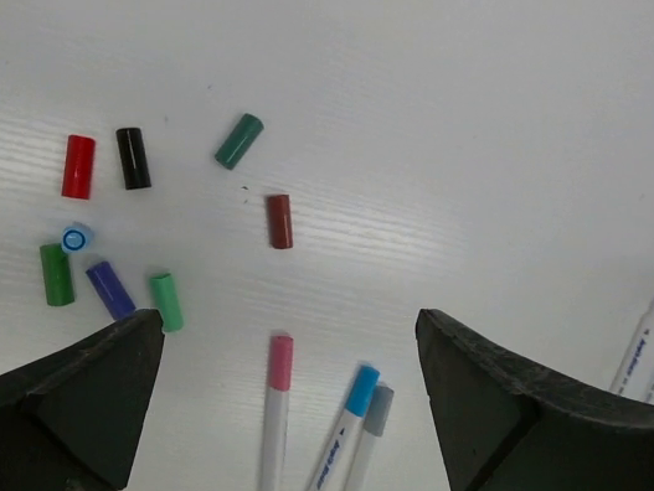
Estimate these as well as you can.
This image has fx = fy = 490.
**Question:** Is the spot at pixel [598, 356] or the spot at pixel [3, 14] the nearer one? Reply in plain English.
**Answer:** It looks like the spot at pixel [3, 14] is nearer.

**Question:** Is the spot at pixel [588, 263] or the spot at pixel [209, 1] the nearer one? Reply in plain English.
**Answer:** It looks like the spot at pixel [209, 1] is nearer.

**Question:** Is the spot at pixel [559, 413] or the spot at pixel [592, 339] the nearer one? Reply in plain English.
**Answer:** It looks like the spot at pixel [559, 413] is nearer.

**Question:** Estimate the camera's range to the spot at pixel [551, 330]. Measure in inches. Reply in plain English.
**Answer:** Somewhere near 14.6 inches.

**Question:** Please determine how far apart the spot at pixel [559, 413] and the spot at pixel [551, 330] are. Measure in inches. Reply in plain English.
**Answer:** Just about 13.1 inches.

**Question:** Could you work out the distance between the spot at pixel [3, 14] and the spot at pixel [209, 1]? Measure in inches. Reply in plain English.
**Answer:** That's roughly 3.7 inches.

**Question:** How far off is the spot at pixel [592, 339] from the spot at pixel [598, 356]? Measure in inches. Reply in plain English.
**Answer:** About 0.7 inches, straight-line.

